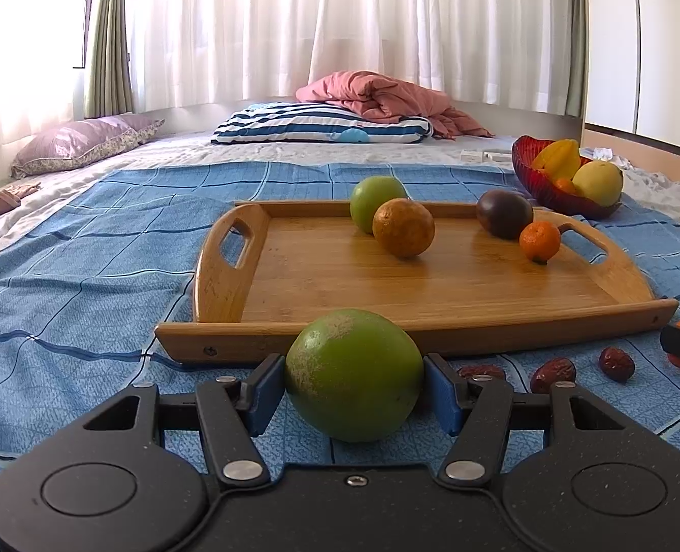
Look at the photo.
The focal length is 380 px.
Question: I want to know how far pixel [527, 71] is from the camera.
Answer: 154.2 centimeters

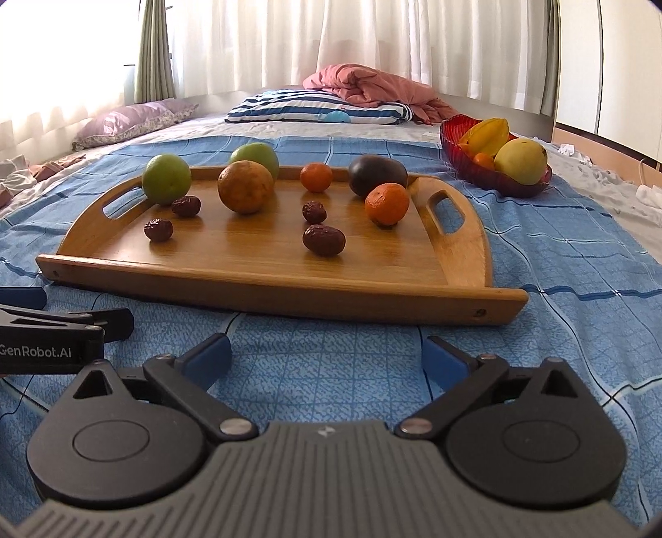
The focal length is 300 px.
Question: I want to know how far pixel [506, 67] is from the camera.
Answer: 127.1 centimeters

